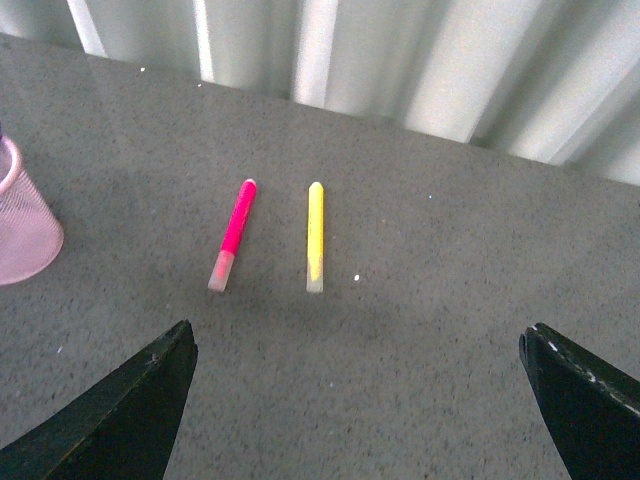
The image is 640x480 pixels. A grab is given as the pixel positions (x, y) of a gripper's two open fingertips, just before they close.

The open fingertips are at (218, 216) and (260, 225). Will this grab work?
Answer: Yes

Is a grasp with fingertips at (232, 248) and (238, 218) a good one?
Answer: No

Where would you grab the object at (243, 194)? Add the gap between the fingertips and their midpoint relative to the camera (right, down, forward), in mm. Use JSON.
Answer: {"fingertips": [[217, 229], [254, 236]], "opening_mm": 38, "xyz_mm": [-85, -12, 397]}

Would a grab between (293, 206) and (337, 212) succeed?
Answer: Yes

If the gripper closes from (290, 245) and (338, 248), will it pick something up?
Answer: Yes

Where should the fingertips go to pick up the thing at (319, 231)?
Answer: [[298, 234], [332, 236]]

